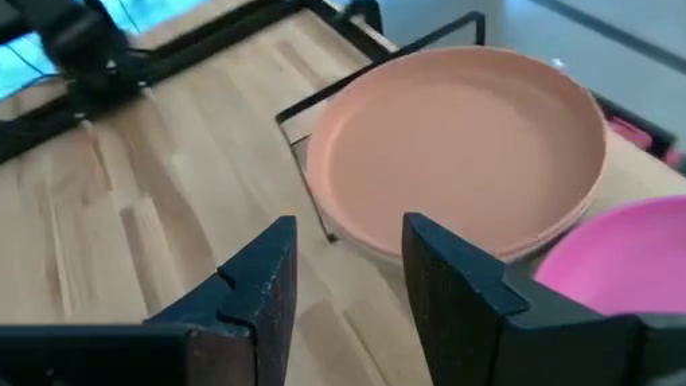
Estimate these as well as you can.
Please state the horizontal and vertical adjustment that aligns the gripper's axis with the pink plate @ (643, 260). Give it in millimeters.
The gripper should go 161 millimeters right and 72 millimeters down.
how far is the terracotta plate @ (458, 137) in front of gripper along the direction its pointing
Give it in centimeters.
21.7 centimeters from the fingertips.
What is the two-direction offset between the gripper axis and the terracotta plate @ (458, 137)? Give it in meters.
Move 0.101 meters right and 0.045 meters down.
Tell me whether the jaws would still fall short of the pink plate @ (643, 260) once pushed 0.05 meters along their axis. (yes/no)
Yes
